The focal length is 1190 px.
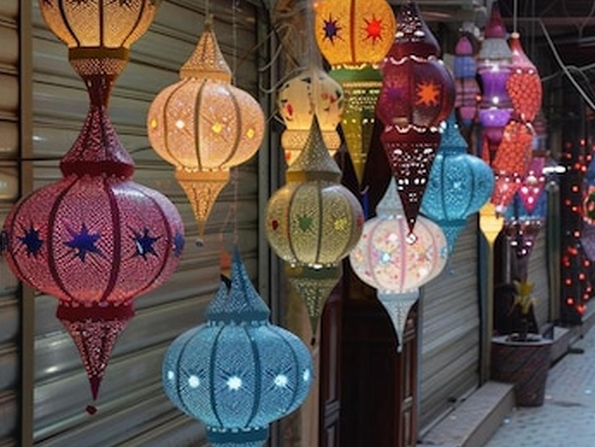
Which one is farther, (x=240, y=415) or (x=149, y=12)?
(x=240, y=415)

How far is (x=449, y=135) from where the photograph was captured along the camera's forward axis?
6.59 meters

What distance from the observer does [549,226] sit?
22.1 metres

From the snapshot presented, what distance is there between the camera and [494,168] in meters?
8.58

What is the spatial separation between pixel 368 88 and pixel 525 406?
418 inches

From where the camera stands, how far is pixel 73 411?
499cm

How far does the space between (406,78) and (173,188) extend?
140 centimetres

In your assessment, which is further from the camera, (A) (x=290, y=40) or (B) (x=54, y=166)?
(A) (x=290, y=40)

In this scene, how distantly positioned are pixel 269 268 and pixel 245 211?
0.44 meters

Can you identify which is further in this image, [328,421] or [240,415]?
[328,421]

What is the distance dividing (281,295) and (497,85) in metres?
2.06

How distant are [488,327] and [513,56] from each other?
780 centimetres

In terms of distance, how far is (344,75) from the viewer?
16.9ft

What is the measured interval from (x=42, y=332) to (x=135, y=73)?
145 cm

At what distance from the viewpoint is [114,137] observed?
3.48 metres

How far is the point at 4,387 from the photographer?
4.37 m

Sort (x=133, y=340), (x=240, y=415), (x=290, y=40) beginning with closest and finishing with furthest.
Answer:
(x=240, y=415) < (x=133, y=340) < (x=290, y=40)

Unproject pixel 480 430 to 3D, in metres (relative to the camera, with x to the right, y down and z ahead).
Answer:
(1.94, 2.20, 12.62)

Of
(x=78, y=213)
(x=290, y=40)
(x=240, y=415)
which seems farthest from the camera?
(x=290, y=40)

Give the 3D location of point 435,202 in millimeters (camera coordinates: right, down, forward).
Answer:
(754, -113, 6459)

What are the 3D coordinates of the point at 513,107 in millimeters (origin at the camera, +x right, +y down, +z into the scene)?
(1452, -778, 7933)

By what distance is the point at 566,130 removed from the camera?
2378 cm

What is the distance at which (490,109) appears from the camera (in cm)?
793
